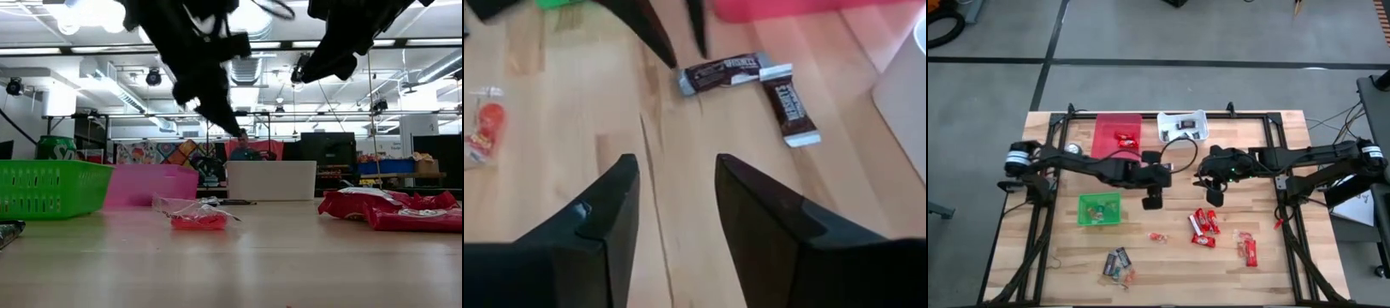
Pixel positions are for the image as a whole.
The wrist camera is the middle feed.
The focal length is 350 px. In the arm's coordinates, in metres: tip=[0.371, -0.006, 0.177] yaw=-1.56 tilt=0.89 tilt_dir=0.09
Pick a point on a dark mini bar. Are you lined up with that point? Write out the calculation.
Dark mini bar: at (724, 73)
Where the gripper would land, going straight down: (688, 256)
Offset right in the image ≈ 0.041 m
Offset up in the image ≈ 0.156 m
Image right, in the arm's axes = (cos(yaw), sin(yaw)) = (cos(-1.56), sin(-1.56)) = (0.011, -1.000)
Image up, in the arm's axes = (-sin(yaw), cos(yaw)) = (1.000, 0.011)
Move = offset right * image right + offset up * image up = 0.041 * (0.011, -1.000) + 0.156 * (1.000, 0.011) = (0.156, -0.039) m
Goal = tip + move = (0.371, -0.006) + (0.156, -0.039) = (0.527, -0.045) m
Distance to move = sqrt(0.156^2 + (-0.039)^2) = 0.161 m
Lined up (within 0.02 m)? 0.161 >= 0.02, so no
